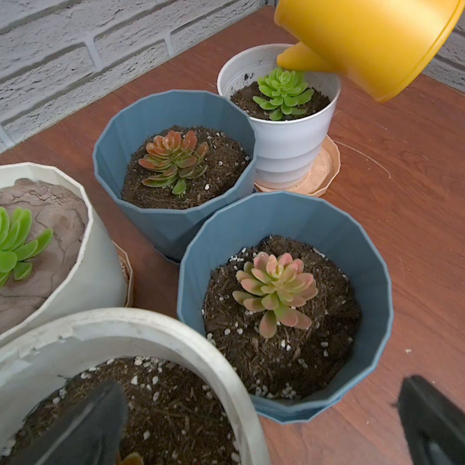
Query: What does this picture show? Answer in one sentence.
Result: Several potted succulents in white and blue pots stand on a reddish-brown wooden surface by a pale brick wall, with a yellow container held over the one at the back.
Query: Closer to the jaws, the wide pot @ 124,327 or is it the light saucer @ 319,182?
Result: the wide pot
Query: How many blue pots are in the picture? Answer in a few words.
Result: Two blue pots
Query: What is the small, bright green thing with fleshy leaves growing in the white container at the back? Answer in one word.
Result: Succulent
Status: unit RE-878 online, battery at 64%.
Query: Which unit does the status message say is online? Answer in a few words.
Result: RE-878
